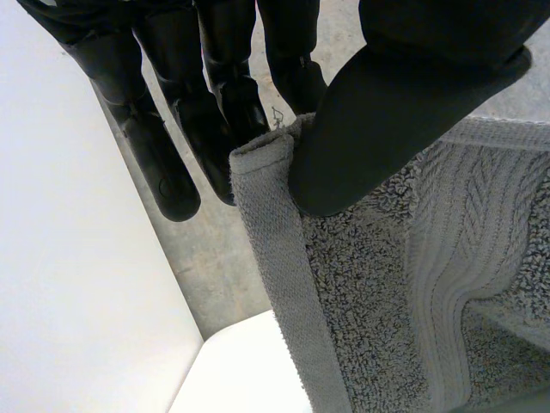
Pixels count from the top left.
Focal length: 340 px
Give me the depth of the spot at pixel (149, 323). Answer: 20.0 inches.
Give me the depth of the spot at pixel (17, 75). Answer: 17.9 inches.
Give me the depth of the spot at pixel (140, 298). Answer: 20.3 inches.
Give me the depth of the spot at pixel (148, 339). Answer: 19.2 inches.
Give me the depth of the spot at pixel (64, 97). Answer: 21.5 inches.
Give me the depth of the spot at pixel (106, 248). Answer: 19.1 inches.
